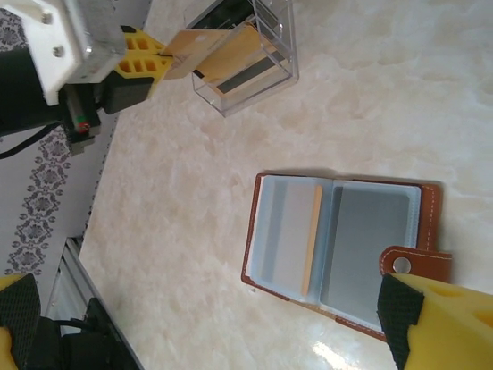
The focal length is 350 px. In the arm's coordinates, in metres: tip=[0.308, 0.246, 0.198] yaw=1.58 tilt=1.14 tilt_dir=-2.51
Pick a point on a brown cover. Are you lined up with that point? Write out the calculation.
Brown cover: at (430, 263)
Where the gripper would land if lowered straight down: (461, 293)
Gap right in the picture ≈ -0.003 m
Gap up in the picture ≈ 0.015 m
Picture right, in the arm's axes = (cos(yaw), sin(yaw)) = (cos(1.58), sin(1.58)) = (-0.009, 1.000)
Picture up, in the arm's axes = (-sin(yaw), cos(yaw)) = (-1.000, -0.009)
Move = gap right · picture right + gap up · picture up = -0.003 · (-0.009, 1.000) + 0.015 · (-1.000, -0.009) = (-0.015, -0.003) m
New position = tip + move = (0.308, 0.246) + (-0.015, -0.003) = (0.293, 0.243) m
Length of the move = √((-0.015)² + (-0.003)²) = 0.015 m
Lined up (within 0.02 m)? 0.015 < 0.02, so yes
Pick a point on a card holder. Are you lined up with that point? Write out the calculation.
Card holder: at (323, 262)
Where the gripper would land if lowered straight down: (461, 293)
Gap right in the picture ≈ -0.080 m
Gap up in the picture ≈ 0.023 m
Picture right, in the arm's axes = (cos(yaw), sin(yaw)) = (cos(1.58), sin(1.58)) = (-0.009, 1.000)
Picture up, in the arm's axes = (-sin(yaw), cos(yaw)) = (-1.000, -0.009)
Move = gap right · picture right + gap up · picture up = -0.080 · (-0.009, 1.000) + 0.023 · (-1.000, -0.009) = (-0.022, -0.080) m
New position = tip + move = (0.308, 0.246) + (-0.022, -0.080) = (0.286, 0.166) m
Length of the move = √((-0.022)² + (-0.080)²) = 0.083 m
Lined up (within 0.02 m)? 0.083 ≥ 0.02, so no
